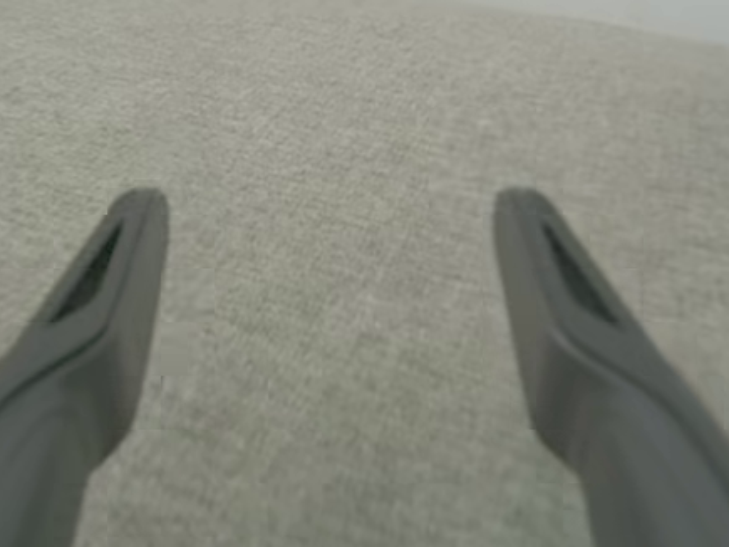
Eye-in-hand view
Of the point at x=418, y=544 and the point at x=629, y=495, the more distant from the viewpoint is the point at x=418, y=544.
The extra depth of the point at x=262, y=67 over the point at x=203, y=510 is 4.4 inches.
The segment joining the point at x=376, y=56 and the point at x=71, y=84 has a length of 3.5 inches.
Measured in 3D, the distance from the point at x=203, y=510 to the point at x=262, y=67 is 5.7 inches.
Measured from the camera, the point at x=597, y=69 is 9.3 inches away.
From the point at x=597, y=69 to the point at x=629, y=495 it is 7.3 inches.
